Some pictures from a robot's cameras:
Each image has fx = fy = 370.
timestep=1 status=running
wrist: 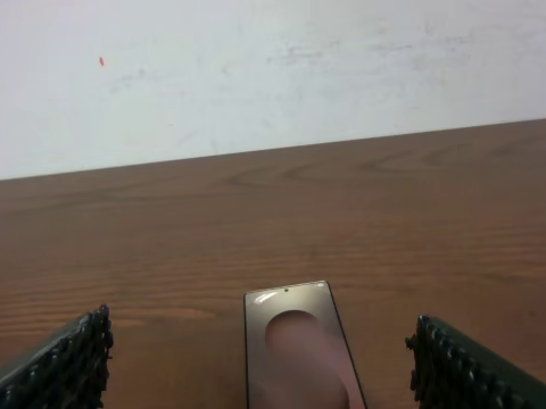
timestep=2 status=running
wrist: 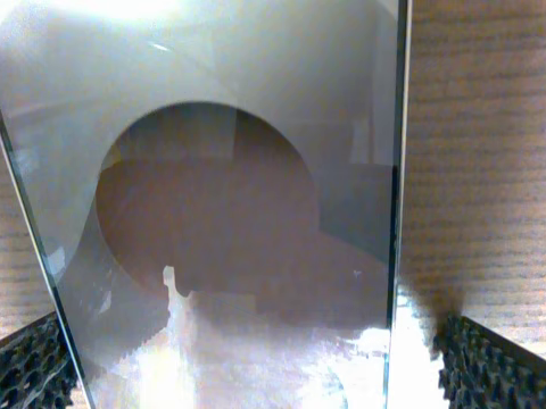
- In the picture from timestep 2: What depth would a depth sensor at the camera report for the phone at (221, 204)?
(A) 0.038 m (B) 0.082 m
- (B) 0.082 m
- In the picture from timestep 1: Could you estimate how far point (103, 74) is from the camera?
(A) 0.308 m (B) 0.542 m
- (B) 0.542 m
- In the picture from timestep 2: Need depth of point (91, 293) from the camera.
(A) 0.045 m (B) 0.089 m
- (B) 0.089 m
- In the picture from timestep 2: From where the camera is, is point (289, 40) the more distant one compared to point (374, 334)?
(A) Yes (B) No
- (B) No
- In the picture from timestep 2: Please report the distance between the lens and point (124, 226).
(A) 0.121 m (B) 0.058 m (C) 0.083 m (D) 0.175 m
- (C) 0.083 m
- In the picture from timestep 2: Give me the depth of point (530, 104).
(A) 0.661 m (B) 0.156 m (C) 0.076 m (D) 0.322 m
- (C) 0.076 m
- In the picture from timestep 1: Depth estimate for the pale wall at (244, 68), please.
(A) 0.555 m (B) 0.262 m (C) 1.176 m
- (A) 0.555 m
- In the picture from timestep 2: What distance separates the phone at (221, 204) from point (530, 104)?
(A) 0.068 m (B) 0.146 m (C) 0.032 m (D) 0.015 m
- (A) 0.068 m
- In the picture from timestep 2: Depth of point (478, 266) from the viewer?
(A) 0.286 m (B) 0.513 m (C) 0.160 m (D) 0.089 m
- (D) 0.089 m
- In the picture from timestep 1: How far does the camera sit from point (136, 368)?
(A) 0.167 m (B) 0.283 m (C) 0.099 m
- (B) 0.283 m
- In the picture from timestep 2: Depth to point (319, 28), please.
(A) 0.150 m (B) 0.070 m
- (B) 0.070 m
